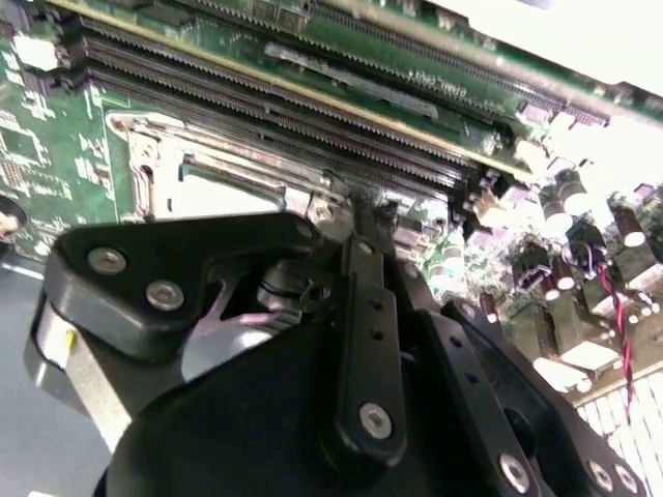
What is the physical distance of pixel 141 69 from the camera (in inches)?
5.12

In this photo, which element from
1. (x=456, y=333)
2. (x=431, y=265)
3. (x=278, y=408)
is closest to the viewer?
(x=278, y=408)

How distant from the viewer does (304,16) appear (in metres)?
0.113

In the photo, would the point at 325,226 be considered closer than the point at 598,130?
No

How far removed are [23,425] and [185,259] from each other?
0.552ft

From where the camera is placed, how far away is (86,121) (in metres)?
0.154

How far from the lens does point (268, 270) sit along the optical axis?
0.362ft

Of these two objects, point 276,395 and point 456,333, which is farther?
point 456,333

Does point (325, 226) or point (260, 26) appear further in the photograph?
point (325, 226)

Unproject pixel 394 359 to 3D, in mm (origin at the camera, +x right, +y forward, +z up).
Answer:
(12, 76, -21)

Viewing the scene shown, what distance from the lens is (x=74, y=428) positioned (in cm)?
19.0

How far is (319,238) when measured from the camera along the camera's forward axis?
121 mm

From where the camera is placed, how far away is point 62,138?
0.162 meters

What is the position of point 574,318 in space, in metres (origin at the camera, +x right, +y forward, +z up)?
(0.098, 0.163, -0.029)

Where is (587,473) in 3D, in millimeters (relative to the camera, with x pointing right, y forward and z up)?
(47, 74, -41)

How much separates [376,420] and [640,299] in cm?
13.7

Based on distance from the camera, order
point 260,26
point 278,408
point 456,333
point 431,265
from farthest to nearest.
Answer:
point 431,265, point 260,26, point 456,333, point 278,408

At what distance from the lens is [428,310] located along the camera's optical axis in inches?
4.39

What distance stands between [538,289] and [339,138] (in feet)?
0.361

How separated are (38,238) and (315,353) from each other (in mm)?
206

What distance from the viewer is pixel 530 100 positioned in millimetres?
119

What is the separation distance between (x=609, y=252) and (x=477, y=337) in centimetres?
8.2
